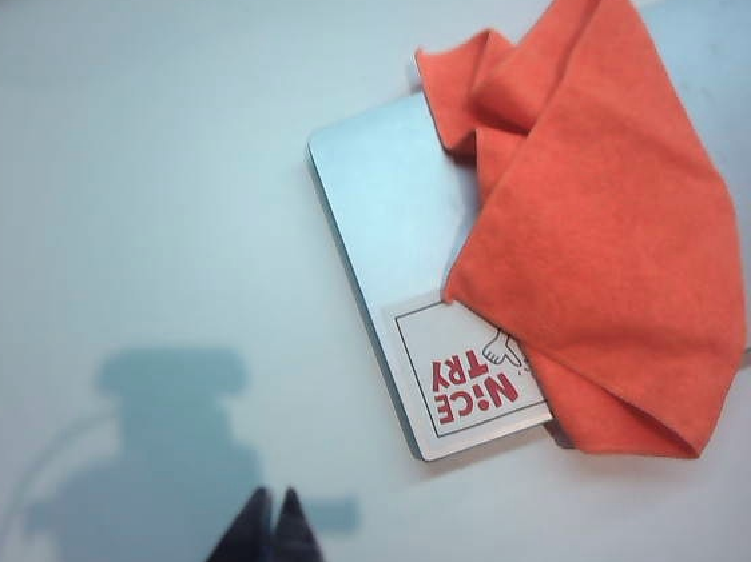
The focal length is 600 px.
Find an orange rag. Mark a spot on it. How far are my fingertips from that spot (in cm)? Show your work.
Where the fingertips would meet: at (275, 512), depth ~ 9.5 cm
Orange rag: at (600, 251), depth ~ 33.8 cm
Forward = object depth - fingertip depth = 33.8 - 9.5 = 24.3 cm
Right of the fingertips ~ 15.7 cm
Down from the fingertips ~ -4.8 cm
Distance = sqrt(forward**2 + right**2 + down**2) = sqrt(24.3**2 + 15.7**2 + (-4.8)**2) = 29.3 cm
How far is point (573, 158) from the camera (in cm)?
35.6
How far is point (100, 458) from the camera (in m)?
0.401
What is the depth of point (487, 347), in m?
0.370
